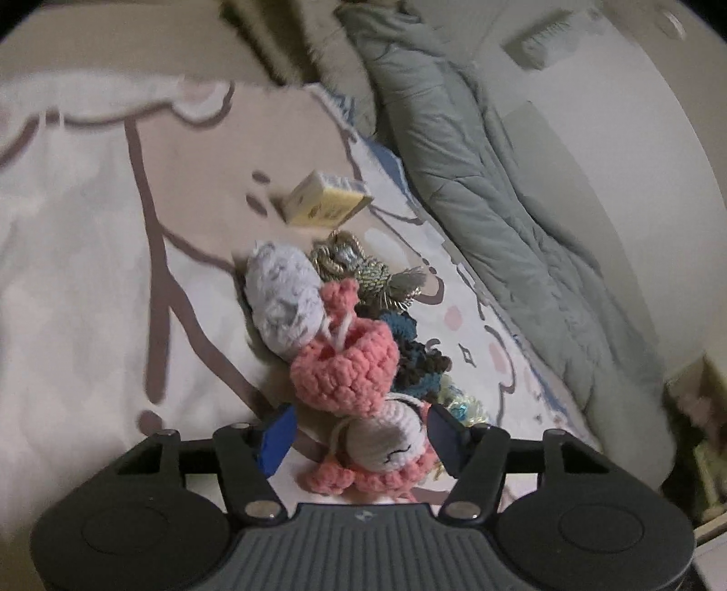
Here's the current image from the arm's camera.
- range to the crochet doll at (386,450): 17cm.
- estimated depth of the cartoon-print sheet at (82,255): 12cm.
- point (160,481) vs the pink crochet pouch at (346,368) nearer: Point (160,481).
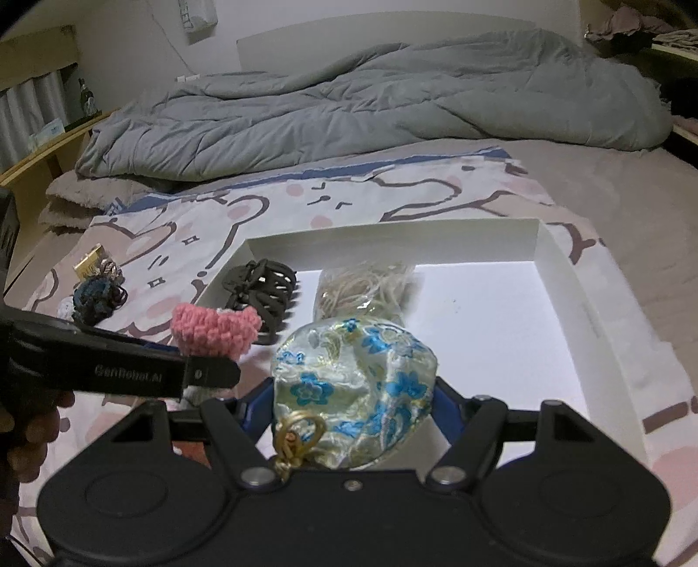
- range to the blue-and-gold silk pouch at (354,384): 12cm.
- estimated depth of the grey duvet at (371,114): 66cm.
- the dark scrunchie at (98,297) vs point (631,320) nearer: Point (631,320).
